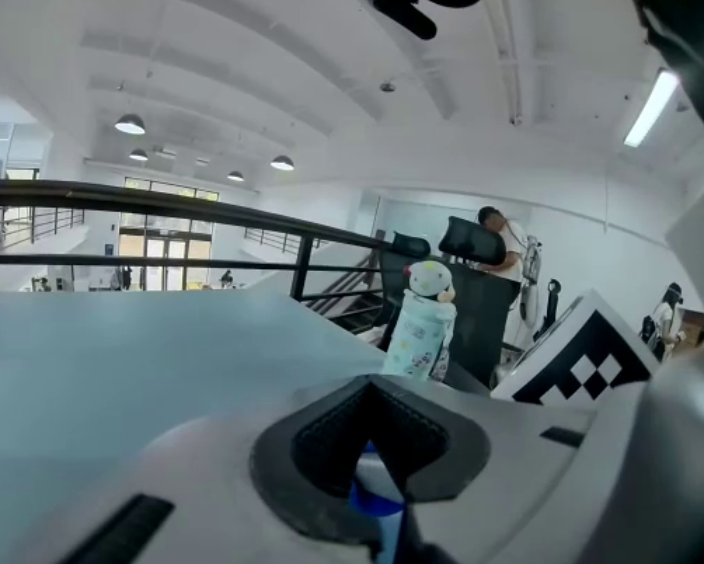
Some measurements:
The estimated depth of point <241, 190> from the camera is 572 cm.
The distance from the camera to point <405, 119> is 363 cm.
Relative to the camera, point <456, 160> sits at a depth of 324 cm.
